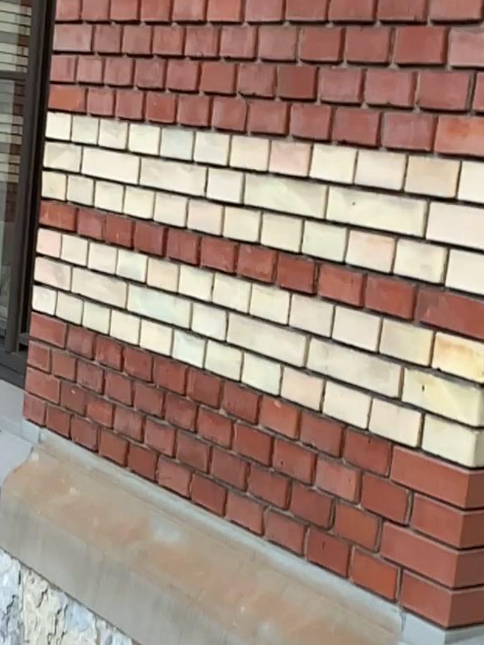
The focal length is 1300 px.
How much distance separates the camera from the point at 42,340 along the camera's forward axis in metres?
3.27

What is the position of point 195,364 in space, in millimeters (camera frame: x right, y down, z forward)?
(-97, 89, 2731)

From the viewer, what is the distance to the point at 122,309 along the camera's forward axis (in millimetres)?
2967

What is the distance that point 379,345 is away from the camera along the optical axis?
229 cm

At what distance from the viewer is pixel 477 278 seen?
215 cm

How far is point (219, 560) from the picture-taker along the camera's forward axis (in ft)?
8.45

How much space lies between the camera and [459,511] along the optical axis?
214cm

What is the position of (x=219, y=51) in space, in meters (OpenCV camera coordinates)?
(-0.04, -0.55, 2.66)

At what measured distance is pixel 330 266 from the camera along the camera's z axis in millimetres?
2390

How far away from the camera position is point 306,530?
8.03ft

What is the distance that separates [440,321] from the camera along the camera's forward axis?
219 centimetres
